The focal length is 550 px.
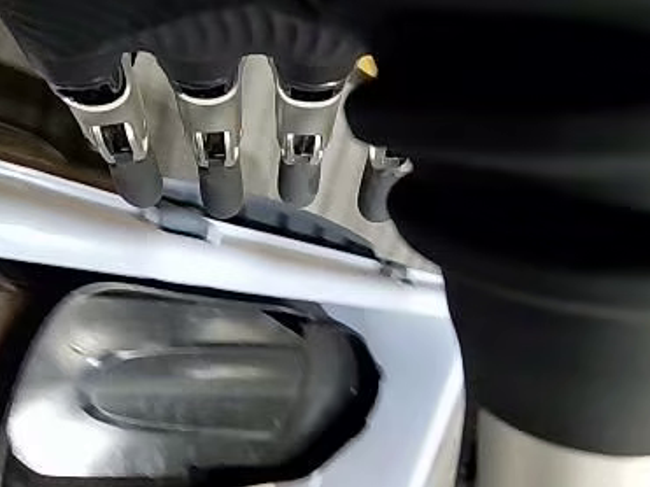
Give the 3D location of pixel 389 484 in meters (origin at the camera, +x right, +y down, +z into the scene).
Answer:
(0.051, 0.186, 0.412)

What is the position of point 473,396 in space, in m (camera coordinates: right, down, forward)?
(0.020, 0.021, 0.076)

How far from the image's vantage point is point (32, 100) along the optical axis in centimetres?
58.5

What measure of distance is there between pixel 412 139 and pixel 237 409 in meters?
0.303

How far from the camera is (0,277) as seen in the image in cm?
23.2

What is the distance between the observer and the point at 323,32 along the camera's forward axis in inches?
3.71

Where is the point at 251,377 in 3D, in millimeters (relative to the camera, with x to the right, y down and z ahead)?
(-46, 86, 339)

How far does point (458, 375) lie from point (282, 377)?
0.428ft

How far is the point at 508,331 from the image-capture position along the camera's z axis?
6.6 centimetres

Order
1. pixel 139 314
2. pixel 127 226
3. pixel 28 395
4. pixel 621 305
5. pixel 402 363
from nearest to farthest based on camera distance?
pixel 621 305 < pixel 127 226 < pixel 28 395 < pixel 139 314 < pixel 402 363

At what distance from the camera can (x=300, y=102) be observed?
149mm

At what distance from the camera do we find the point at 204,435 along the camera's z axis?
319 millimetres

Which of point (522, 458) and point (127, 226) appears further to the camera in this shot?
point (127, 226)

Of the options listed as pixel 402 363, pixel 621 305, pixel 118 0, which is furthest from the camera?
pixel 402 363

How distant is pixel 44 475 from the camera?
234 millimetres

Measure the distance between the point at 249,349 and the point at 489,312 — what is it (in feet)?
0.917

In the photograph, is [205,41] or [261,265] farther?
[261,265]

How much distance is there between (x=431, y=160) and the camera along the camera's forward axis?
0.067 m

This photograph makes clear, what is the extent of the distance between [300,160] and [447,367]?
274mm

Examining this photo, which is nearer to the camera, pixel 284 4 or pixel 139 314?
pixel 284 4

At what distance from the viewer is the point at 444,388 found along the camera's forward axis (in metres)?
0.402

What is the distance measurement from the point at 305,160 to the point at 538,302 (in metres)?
0.119

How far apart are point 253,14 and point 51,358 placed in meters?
0.192
